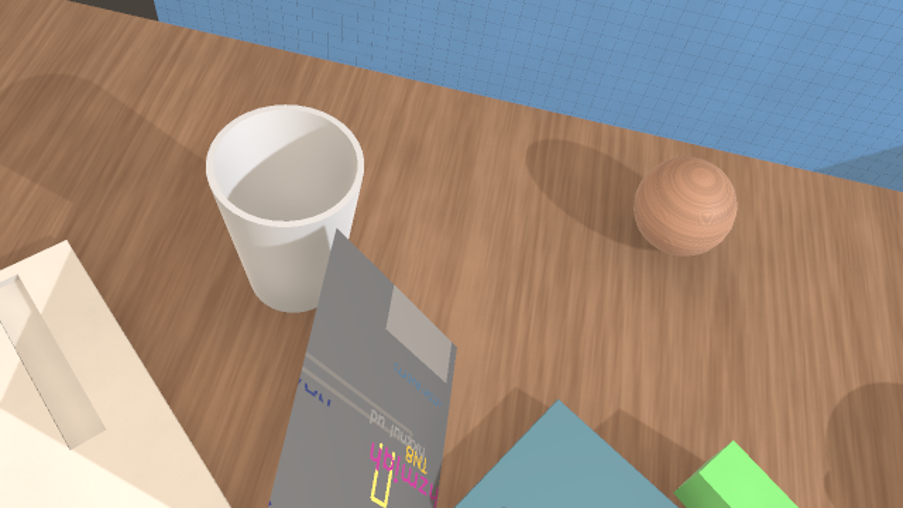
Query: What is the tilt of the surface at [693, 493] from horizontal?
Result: Around 90°
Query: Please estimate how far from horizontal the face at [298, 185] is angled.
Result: Around 84°
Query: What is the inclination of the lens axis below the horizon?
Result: Around 57°
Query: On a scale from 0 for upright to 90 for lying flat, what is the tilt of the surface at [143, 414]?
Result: Around 90°
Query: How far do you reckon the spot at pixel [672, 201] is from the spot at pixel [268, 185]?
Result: Around 8.4 in
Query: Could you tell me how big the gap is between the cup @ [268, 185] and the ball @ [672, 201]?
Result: Around 6.5 in
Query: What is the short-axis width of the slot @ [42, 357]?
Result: Around 0.7 in
